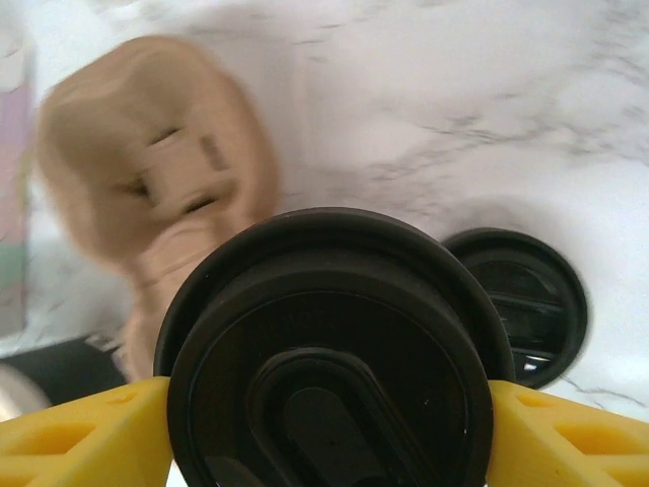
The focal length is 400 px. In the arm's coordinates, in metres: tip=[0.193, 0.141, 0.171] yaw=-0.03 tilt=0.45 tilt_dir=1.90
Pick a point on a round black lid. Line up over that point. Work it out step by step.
Round black lid: at (330, 355)
Going straight down, the gripper lands at: (326, 398)
Error right in the image ≈ 0.003 m
Error up in the image ≈ 0.014 m
Image right, in the arm's axes = (cos(yaw), sin(yaw)) = (cos(-0.03), sin(-0.03)) = (1.000, -0.030)
Image up, in the arm's axes = (-sin(yaw), cos(yaw)) = (0.030, 1.000)
Move = error right × image right + error up × image up = 0.003 × (1.000, -0.030) + 0.014 × (0.030, 1.000) = (0.003, 0.014) m
New position = tip + move = (0.193, 0.141) + (0.003, 0.014) = (0.196, 0.155) m
Length of the move = √(0.003² + 0.014²) = 0.014 m
Lined up before moving (within 0.02 m)? 0.014 < 0.02, so yes
